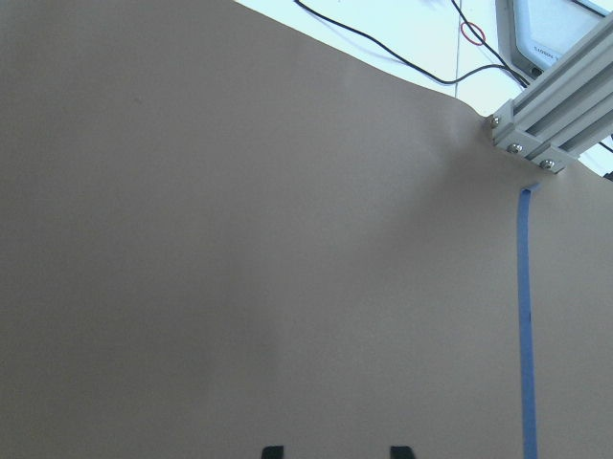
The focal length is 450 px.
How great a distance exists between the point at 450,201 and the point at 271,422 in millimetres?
195

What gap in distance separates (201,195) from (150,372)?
0.322 feet

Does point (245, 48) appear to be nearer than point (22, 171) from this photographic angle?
No

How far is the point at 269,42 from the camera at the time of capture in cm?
32.1

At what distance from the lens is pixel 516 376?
10.83 inches

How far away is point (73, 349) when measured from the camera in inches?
7.77

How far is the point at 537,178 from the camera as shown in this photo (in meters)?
0.361

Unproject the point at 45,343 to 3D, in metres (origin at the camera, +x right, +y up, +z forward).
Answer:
(-0.115, -0.049, 0.195)

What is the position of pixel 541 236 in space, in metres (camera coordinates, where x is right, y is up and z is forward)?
(0.177, -0.003, 0.336)

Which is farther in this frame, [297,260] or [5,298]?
[297,260]

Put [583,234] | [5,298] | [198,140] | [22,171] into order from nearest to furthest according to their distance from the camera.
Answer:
[5,298]
[22,171]
[198,140]
[583,234]

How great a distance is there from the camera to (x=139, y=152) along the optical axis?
0.817 ft

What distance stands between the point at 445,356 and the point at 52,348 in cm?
20.7

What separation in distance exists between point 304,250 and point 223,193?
0.186 feet

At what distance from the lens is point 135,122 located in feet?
0.839

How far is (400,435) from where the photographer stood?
23.4cm

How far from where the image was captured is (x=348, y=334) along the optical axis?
0.811ft

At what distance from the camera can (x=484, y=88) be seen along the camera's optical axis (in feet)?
1.889

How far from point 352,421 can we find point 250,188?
5.52 inches

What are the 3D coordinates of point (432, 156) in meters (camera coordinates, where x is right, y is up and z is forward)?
(0.093, 0.056, 0.331)

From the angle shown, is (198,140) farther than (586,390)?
No

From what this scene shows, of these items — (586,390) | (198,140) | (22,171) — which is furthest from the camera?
(586,390)

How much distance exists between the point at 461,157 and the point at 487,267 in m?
0.090
